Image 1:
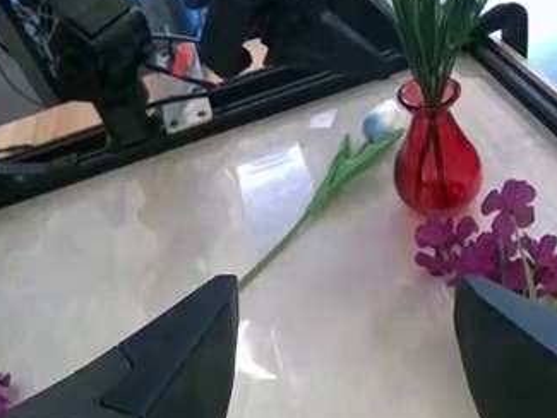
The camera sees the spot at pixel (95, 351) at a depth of 42.6 cm.
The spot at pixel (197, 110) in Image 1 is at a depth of 59.3 cm.
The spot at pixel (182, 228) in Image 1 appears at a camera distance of 50.1 cm.
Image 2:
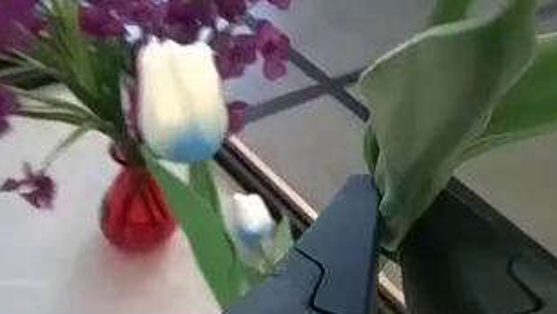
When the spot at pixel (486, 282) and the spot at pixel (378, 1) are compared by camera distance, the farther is the spot at pixel (378, 1).
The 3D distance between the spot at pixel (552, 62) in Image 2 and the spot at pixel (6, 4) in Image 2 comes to 29.2 cm.
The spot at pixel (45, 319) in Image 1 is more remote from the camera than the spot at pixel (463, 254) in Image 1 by 11.3 cm.
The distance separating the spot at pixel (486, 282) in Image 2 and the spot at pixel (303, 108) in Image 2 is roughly 209.5 cm.
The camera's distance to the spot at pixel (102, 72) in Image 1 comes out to 51.9 cm.
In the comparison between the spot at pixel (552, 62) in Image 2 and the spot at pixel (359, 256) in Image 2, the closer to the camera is the spot at pixel (359, 256) in Image 2.
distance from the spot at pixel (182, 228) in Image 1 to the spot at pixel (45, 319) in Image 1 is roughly 13.3 cm
